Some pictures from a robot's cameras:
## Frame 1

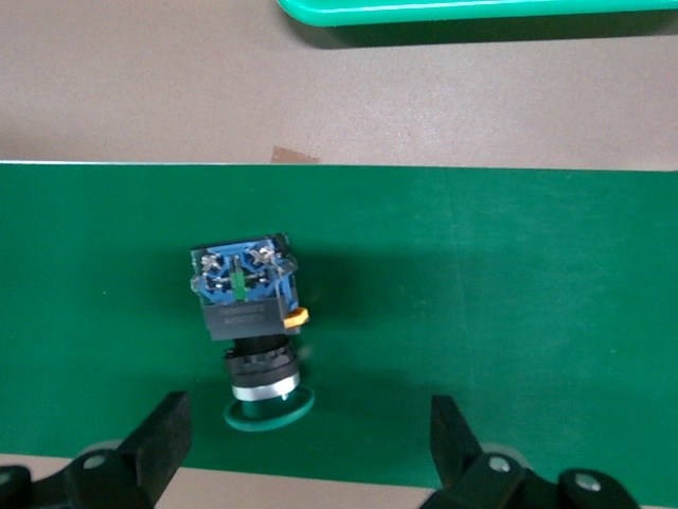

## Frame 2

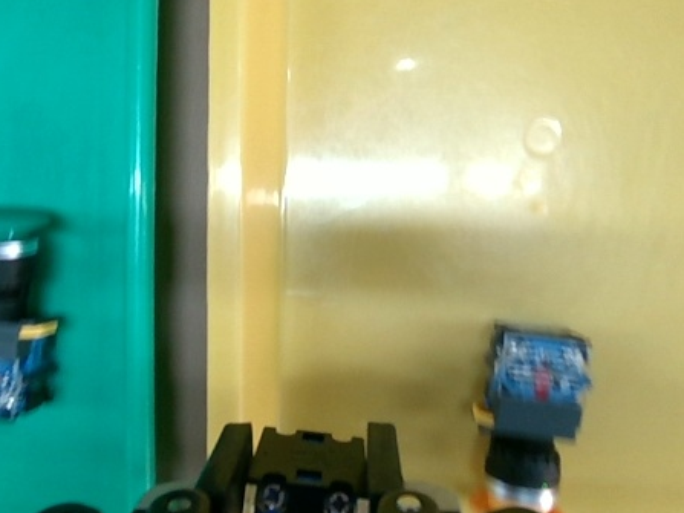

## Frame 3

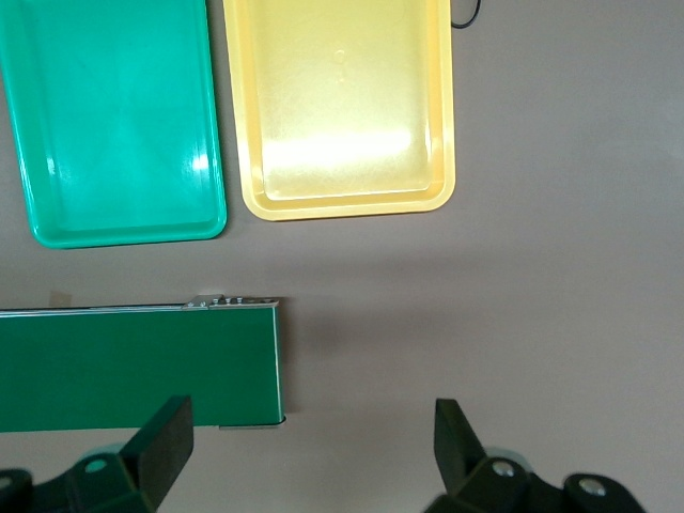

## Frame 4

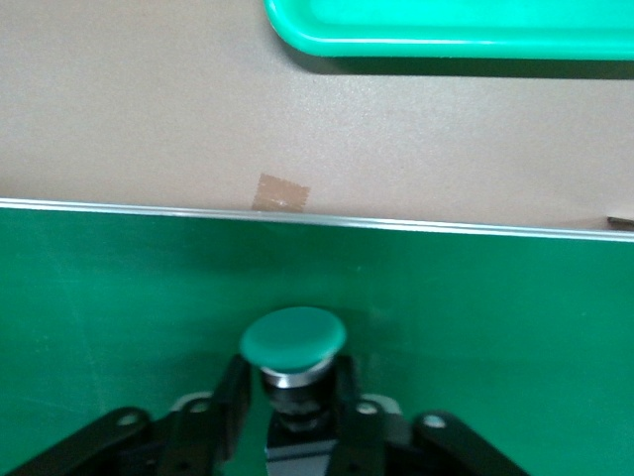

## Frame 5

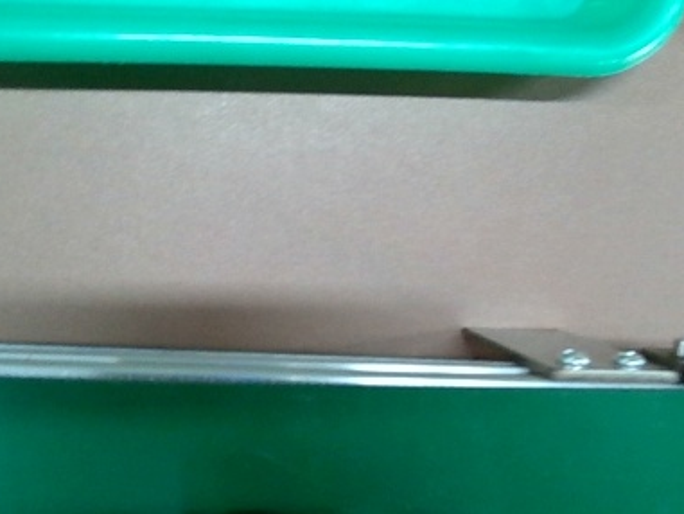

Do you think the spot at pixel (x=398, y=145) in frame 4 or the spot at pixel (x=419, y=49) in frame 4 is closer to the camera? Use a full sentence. Between the spot at pixel (x=398, y=145) in frame 4 and the spot at pixel (x=419, y=49) in frame 4, the one closer to the camera is the spot at pixel (x=419, y=49) in frame 4.
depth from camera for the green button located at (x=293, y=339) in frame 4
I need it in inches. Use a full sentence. The camera sees the green button located at (x=293, y=339) in frame 4 at a depth of 5.6 in.
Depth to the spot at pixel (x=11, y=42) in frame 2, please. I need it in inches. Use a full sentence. In camera coordinates, the spot at pixel (x=11, y=42) in frame 2 has a depth of 10.2 in.
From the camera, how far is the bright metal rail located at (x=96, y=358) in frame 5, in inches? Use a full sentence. Relative to the camera, the bright metal rail located at (x=96, y=358) in frame 5 sits at a depth of 6.4 in.
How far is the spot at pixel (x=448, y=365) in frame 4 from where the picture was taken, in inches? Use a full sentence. The spot at pixel (x=448, y=365) in frame 4 appears at a camera distance of 6.4 in.
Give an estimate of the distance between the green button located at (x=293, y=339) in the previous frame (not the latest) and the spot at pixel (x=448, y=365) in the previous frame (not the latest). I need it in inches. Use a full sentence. In the real scene, the green button located at (x=293, y=339) in the previous frame (not the latest) and the spot at pixel (x=448, y=365) in the previous frame (not the latest) are separated by 2.8 in, point to point.
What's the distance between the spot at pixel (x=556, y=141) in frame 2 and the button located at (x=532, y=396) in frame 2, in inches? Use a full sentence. From the spot at pixel (x=556, y=141) in frame 2 to the button located at (x=532, y=396) in frame 2 it is 4.1 in.
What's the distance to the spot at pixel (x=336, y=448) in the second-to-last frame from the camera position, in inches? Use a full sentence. From where the picture was taken, the spot at pixel (x=336, y=448) in the second-to-last frame is about 3.6 in away.
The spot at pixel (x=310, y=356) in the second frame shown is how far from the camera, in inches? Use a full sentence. The camera depth at the spot at pixel (x=310, y=356) in the second frame shown is 10.1 in.
